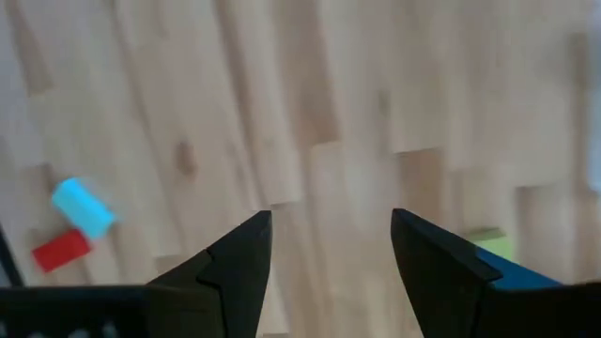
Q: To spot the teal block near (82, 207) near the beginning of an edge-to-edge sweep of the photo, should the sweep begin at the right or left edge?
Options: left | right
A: left
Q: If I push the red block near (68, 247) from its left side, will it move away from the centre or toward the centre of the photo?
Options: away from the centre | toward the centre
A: toward the centre
